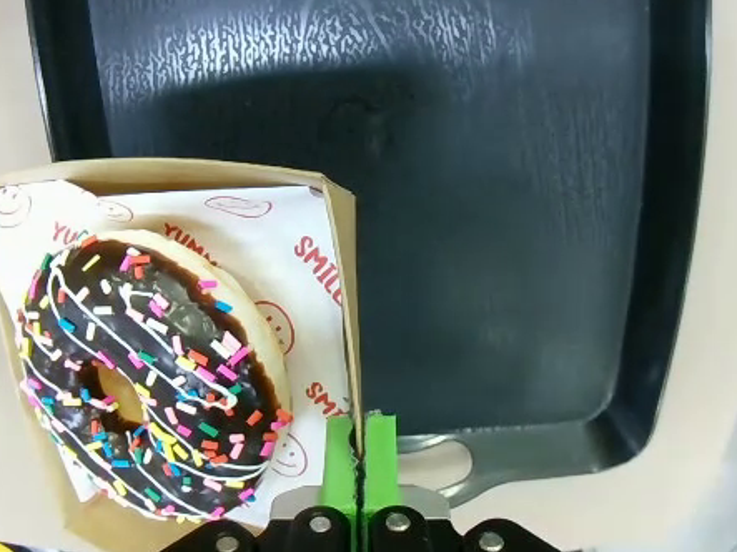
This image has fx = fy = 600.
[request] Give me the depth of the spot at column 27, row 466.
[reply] I'd estimate 35.3 cm.
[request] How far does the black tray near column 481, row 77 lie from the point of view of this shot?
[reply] Around 24.5 cm.
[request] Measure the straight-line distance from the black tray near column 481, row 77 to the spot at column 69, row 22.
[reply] Around 18.0 cm, point to point.
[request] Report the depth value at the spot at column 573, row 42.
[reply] Its depth is about 23.8 cm.
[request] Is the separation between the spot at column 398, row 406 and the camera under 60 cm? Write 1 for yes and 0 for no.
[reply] 1
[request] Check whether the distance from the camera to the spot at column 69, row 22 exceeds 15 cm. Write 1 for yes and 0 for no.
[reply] 1
